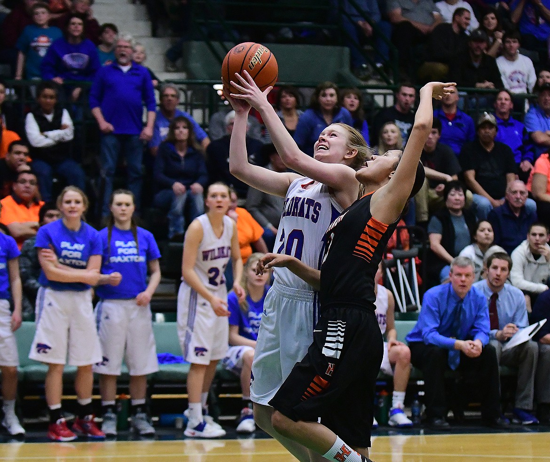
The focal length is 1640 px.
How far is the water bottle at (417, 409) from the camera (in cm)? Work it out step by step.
Opposite edges: (417, 394), (415, 424)
Physical size ≈ 24.3 cm
Apparent size = √((417 − 415)² + (424 − 394)²) = 30 px
Distance from the camera = focal length × physical size ÷ apparent size = 1640 × 24.3 ÷ 30 = 1328.4 cm
